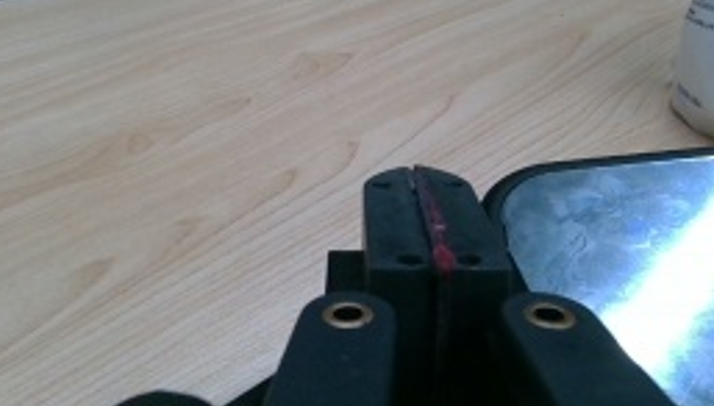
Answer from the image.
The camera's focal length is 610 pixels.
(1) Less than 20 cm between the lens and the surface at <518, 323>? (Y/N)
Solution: Y
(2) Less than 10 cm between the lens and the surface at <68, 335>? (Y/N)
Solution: N
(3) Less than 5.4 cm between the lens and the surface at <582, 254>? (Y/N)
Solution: N
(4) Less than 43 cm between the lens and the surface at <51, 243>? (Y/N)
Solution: Y
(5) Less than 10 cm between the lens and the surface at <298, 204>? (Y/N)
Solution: N
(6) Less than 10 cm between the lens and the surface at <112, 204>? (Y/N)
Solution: N
